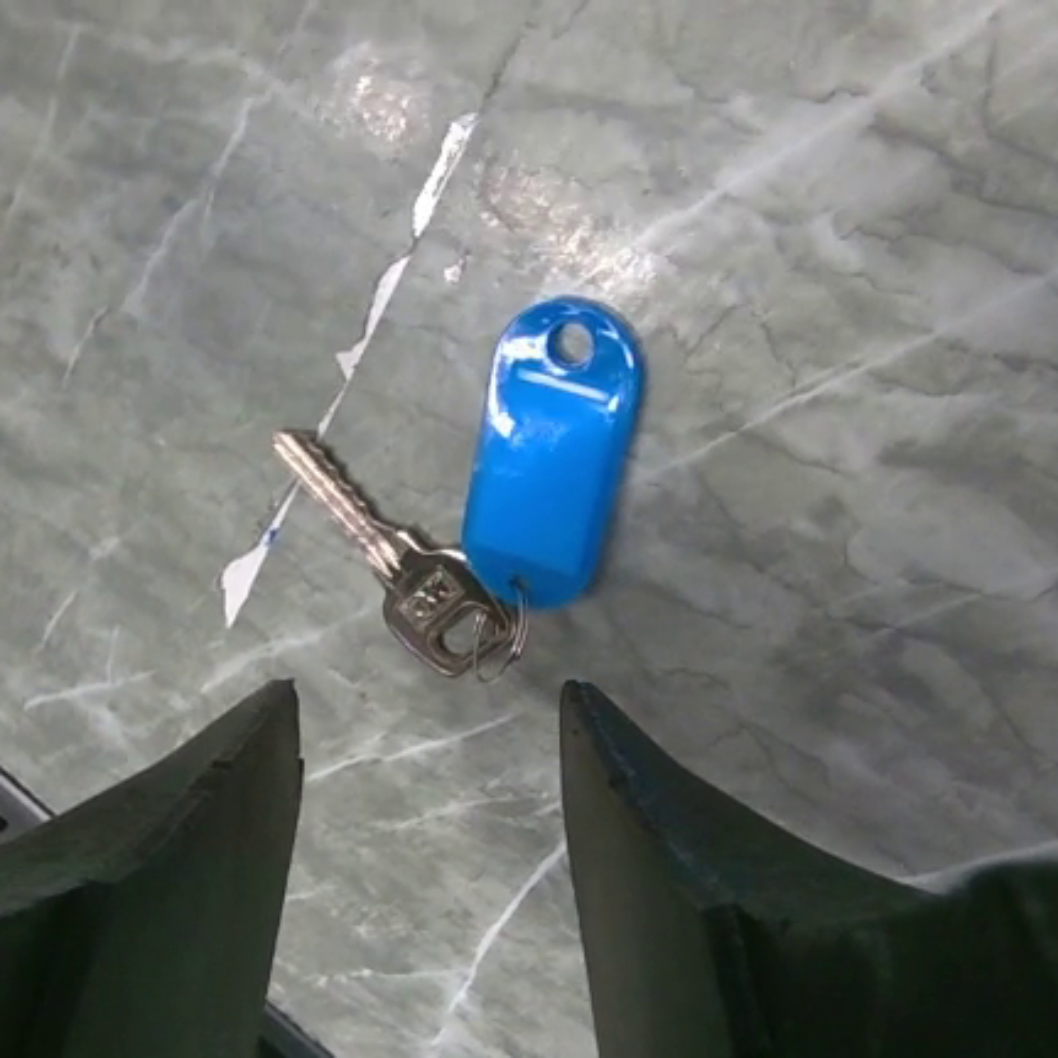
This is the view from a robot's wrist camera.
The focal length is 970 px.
1. Is the blue tag narrow enough for fingers limited to a 4 cm opening? (yes/no)
yes
2. Which direction in the image, down or up, should the key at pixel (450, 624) be moved toward the blue tag?
up
